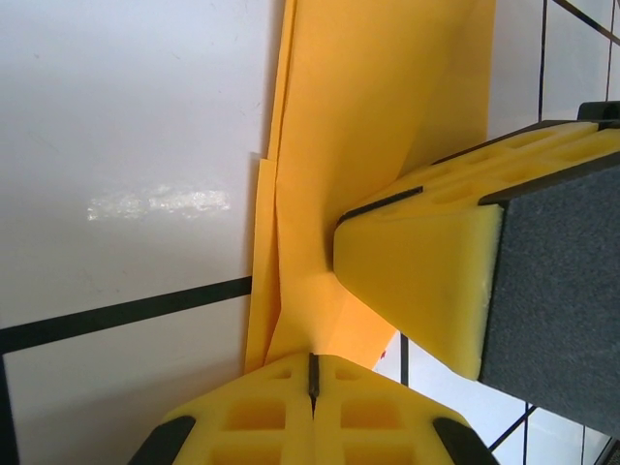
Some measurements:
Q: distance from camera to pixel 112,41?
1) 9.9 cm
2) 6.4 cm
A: 2
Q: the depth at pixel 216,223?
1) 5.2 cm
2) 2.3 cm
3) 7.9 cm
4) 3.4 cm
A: 3
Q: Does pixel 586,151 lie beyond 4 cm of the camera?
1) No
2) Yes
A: 2
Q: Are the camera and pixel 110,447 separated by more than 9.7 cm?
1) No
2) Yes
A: 1
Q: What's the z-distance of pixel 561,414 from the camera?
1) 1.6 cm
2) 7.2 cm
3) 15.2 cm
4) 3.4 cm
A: 2
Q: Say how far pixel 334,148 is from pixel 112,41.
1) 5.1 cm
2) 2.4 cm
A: 1
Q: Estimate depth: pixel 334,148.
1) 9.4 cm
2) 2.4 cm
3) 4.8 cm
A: 1
